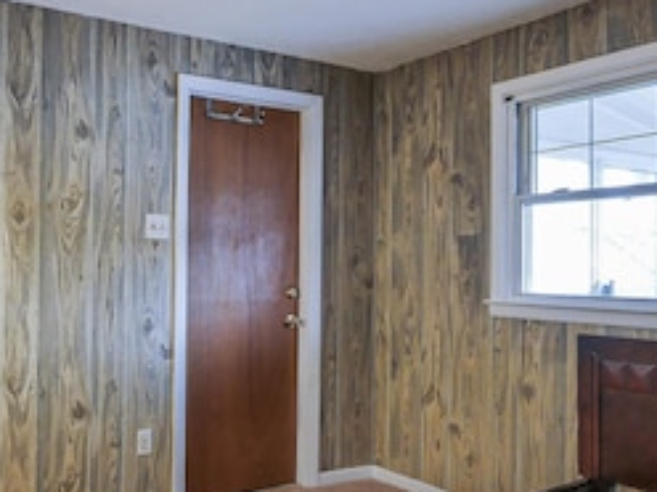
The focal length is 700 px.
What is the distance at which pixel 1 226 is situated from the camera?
290 centimetres

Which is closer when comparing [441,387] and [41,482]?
[41,482]

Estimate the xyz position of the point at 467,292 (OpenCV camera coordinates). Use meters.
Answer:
(0.68, 0.24, 3.61)

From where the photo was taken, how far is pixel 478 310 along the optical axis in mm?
3556

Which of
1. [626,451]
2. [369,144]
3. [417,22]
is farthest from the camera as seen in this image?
[369,144]

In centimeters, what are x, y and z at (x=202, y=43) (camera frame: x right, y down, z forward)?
(-65, -102, 353)

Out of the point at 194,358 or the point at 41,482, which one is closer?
the point at 41,482

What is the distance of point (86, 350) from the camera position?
10.2 ft

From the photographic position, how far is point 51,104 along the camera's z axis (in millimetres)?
3045

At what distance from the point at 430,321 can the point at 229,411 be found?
1175mm

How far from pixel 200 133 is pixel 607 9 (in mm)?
1917

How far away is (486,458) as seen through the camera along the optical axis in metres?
3.45

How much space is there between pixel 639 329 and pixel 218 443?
2057mm

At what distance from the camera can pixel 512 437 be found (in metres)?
3.33

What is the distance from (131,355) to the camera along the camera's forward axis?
3.24 meters

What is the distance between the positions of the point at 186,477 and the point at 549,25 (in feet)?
9.06

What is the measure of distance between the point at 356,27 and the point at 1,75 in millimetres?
1647

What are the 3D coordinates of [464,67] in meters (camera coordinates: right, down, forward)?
(0.66, -0.90, 3.68)

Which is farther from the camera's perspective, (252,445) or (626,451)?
(252,445)

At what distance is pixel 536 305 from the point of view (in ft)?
10.7

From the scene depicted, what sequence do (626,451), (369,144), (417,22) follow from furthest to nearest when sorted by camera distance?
(369,144)
(417,22)
(626,451)

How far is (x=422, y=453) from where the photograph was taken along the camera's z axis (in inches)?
150

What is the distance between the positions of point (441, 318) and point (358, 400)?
728mm
